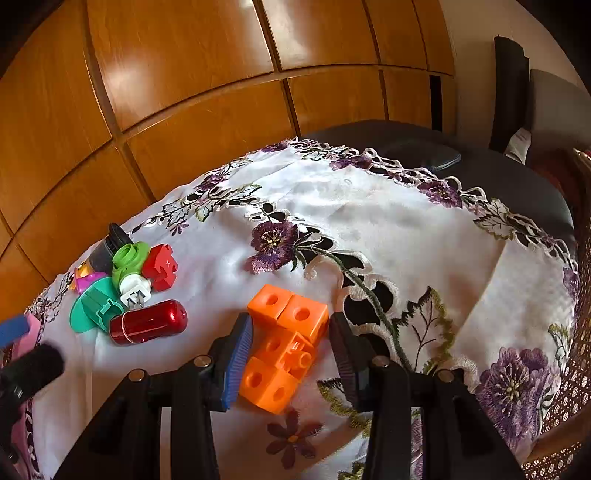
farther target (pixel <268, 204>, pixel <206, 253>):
Pixel <268, 204>
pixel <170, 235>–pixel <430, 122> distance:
1109 millimeters
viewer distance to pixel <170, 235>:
260 millimeters
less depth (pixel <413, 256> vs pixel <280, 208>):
Pixel <413, 256>
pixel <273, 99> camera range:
437 millimeters
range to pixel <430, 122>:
759 millimeters
